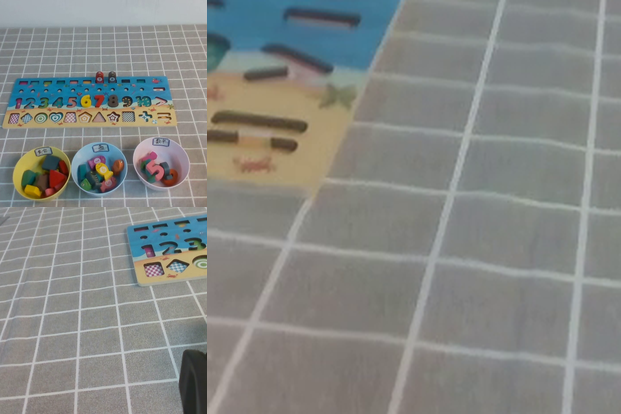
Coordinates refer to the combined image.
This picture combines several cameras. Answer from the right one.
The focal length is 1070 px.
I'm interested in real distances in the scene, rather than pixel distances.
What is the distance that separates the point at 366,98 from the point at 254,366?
137 millimetres

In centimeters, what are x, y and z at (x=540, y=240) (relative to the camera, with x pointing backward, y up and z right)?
(-33.3, -1.1, 3.9)

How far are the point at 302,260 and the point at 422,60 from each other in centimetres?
12.6

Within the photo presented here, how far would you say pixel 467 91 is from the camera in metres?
0.405

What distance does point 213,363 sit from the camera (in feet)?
0.962

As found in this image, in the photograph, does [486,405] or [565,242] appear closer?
[486,405]

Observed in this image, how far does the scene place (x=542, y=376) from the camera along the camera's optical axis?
287 mm

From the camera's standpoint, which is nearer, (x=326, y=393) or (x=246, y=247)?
(x=326, y=393)

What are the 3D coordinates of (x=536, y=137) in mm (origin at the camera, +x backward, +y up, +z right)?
(-380, 25, 44)

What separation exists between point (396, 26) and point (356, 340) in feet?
0.604

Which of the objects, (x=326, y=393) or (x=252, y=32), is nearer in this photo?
(x=326, y=393)

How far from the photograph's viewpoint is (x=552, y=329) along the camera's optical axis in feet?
0.990

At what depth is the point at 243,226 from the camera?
0.342m

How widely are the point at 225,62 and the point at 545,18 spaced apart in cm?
13.4

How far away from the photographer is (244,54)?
1.380 ft

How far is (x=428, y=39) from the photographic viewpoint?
43.7 cm

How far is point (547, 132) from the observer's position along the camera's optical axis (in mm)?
382
